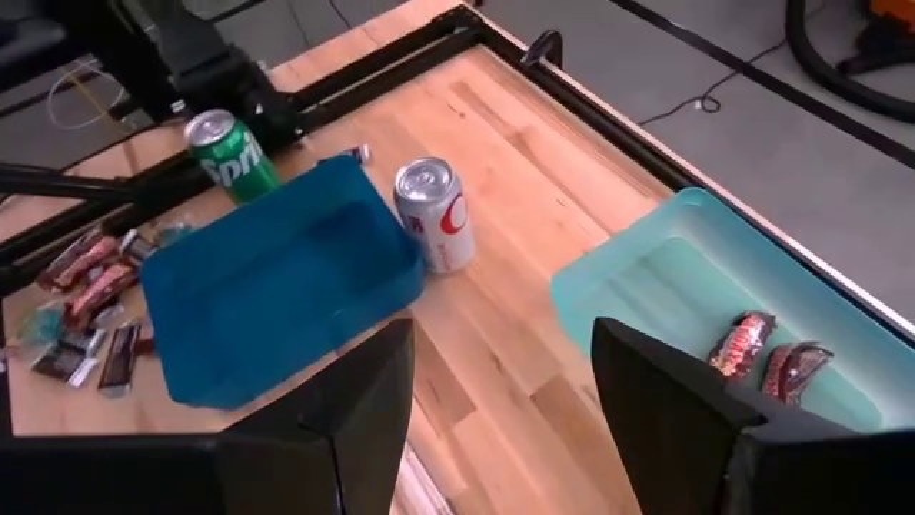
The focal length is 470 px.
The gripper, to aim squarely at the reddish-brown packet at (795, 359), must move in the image down.
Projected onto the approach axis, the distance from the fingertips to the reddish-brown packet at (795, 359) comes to 232 mm.
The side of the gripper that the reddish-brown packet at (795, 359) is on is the right.
